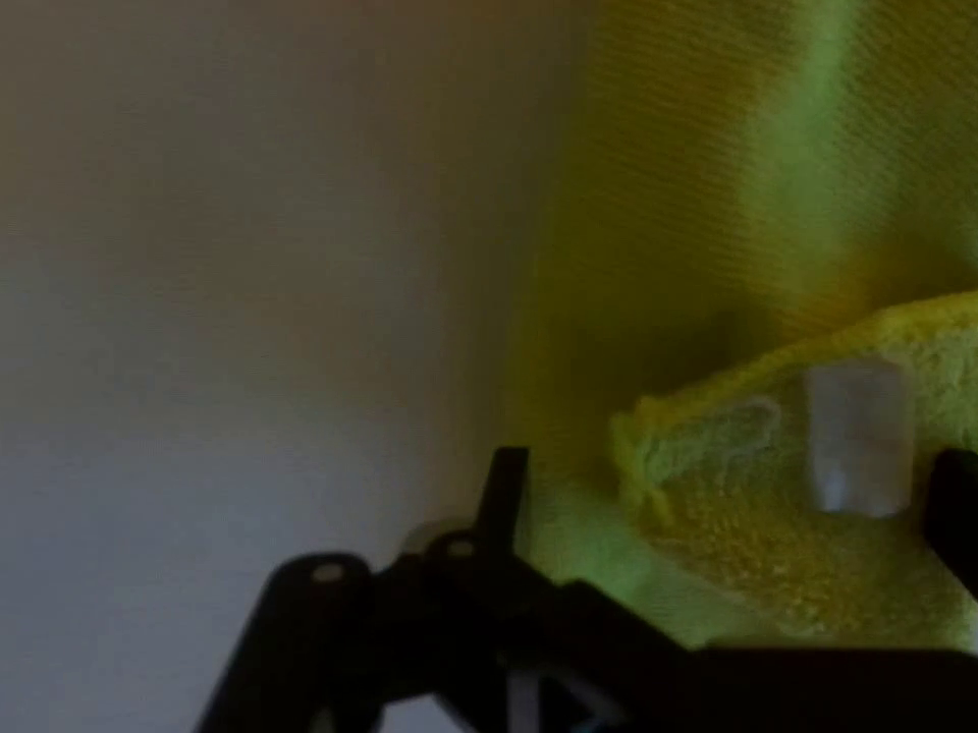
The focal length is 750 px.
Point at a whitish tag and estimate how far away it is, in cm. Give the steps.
Pixel: (858, 438)
Endpoints: (808, 439), (914, 436)
Apparent size = √((914 - 808)² + (439 - 436)²) = 106 px
Physical size ≈ 2.0 cm
Distance = focal length · physical size / apparent size = 750 · 2.0 / 106 = 14.2 cm
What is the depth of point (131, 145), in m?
0.145
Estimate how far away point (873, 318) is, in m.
0.144
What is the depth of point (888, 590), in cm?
16.0
